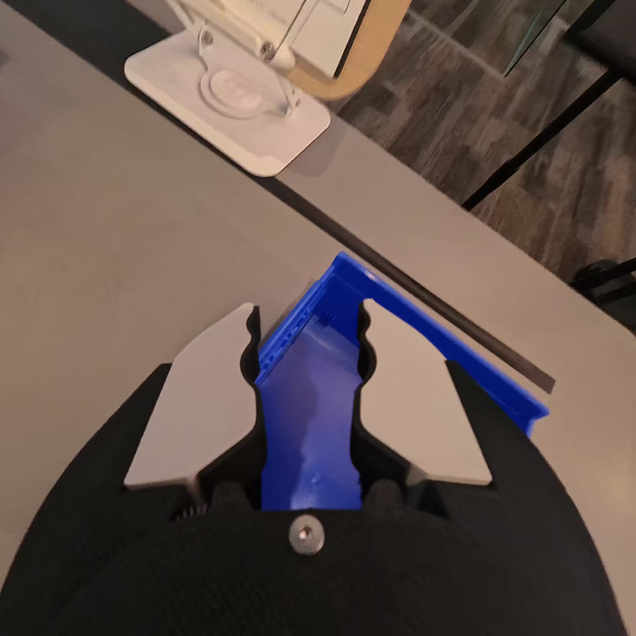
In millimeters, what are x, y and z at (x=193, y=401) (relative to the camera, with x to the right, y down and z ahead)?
(-33, 22, 79)

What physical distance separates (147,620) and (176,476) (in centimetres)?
2.4

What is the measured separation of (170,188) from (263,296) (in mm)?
159

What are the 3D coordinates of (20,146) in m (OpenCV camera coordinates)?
(-0.301, -0.172, 0.302)

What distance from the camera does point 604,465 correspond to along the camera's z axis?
1.219 ft

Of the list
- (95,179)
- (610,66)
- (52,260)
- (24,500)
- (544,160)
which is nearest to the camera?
(24,500)

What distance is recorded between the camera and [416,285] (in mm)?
383

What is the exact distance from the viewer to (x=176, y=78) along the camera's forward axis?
0.38m

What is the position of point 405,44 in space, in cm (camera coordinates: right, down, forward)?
(52.4, -166.8, 190.0)

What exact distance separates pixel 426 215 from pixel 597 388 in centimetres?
32.1

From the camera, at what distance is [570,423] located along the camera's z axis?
1.241 ft

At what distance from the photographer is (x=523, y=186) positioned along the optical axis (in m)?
1.74

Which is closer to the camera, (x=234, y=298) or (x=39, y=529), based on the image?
(x=39, y=529)

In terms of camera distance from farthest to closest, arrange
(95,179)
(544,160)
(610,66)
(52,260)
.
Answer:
(544,160)
(610,66)
(95,179)
(52,260)

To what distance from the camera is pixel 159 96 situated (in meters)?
0.36

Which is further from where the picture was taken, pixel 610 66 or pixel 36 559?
pixel 610 66

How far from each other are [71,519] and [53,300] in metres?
0.29

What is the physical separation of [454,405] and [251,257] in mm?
291

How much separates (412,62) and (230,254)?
86.62 inches

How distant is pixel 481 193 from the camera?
794mm

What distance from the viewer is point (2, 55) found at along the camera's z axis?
329 mm

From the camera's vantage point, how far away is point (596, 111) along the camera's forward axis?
2.28 metres

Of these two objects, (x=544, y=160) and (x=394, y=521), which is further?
(x=544, y=160)
